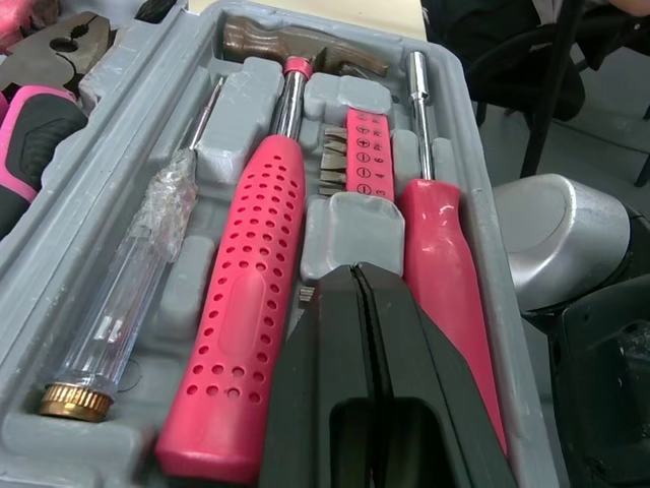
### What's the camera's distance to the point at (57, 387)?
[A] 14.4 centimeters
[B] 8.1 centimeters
B

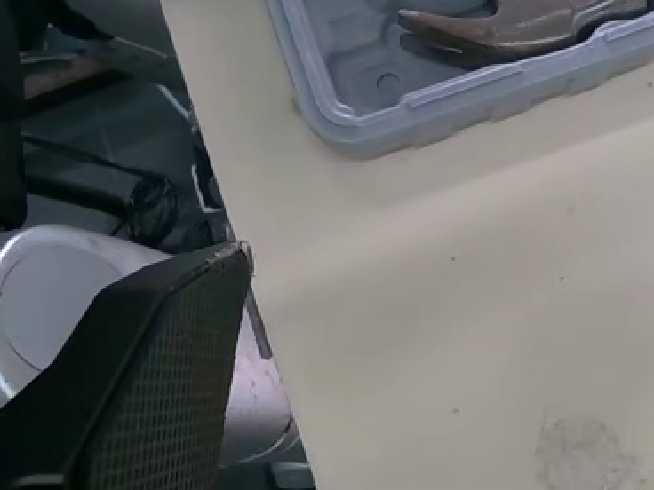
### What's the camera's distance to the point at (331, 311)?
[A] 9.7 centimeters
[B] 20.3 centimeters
B

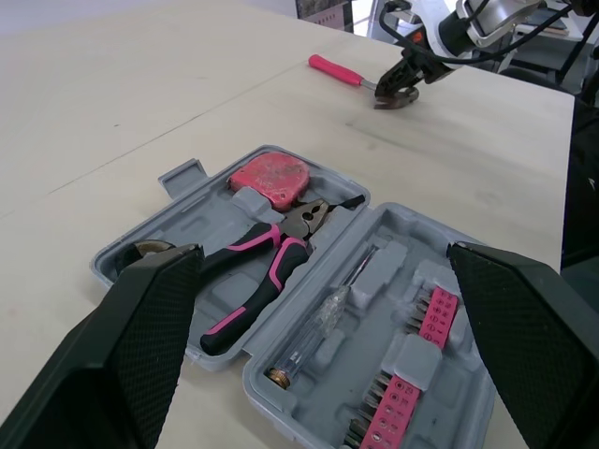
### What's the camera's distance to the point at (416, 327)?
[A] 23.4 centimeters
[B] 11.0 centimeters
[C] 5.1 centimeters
A

